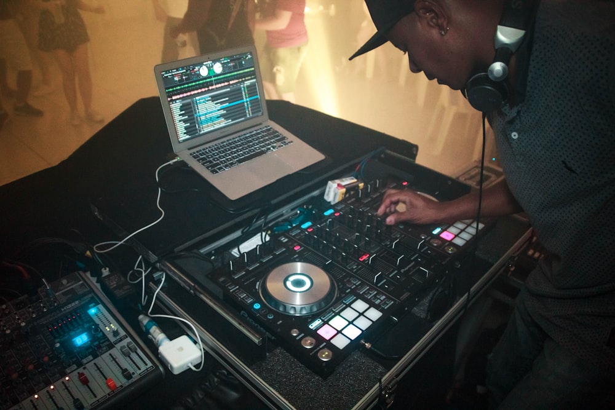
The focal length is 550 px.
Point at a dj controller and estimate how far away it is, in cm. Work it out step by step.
Location: (341, 274)
Edges: (233, 306), (484, 227)
Span in the image = sqrt((484 - 233)^2 + (306 - 227)^2) = 263 px
True span ≈ 48.3 cm
Distance from the camera = focal length * true span / span in the image = 550 * 48.3 / 263 = 101.0 cm
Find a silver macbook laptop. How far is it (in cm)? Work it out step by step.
Location: (227, 123)
Edges: (174, 61), (277, 178)
Span in the image = sqrt((277 - 174)^2 + (178 - 61)^2) = 156 px
True span ≈ 37.3 cm
Distance from the camera = focal length * true span / span in the image = 550 * 37.3 / 156 = 131.5 cm
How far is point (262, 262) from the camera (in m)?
1.03
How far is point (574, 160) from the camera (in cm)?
89.2
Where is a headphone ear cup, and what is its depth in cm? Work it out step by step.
Location: (486, 93)
Edges: (465, 86), (505, 99)
Span in the image = sqrt((505 - 465)^2 + (99 - 86)^2) = 42 px
True span ≈ 7.1 cm
Distance from the camera = focal length * true span / span in the image = 550 * 7.1 / 42 = 93.0 cm
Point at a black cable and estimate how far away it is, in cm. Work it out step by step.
Location: (478, 216)
Edges: (462, 313), (486, 114)
Span in the image = sqrt((486 - 462)^2 + (313 - 114)^2) = 200 px
True span ≈ 41.8 cm
Distance from the camera = focal length * true span / span in the image = 550 * 41.8 / 200 = 115.0 cm
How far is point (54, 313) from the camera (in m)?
1.00
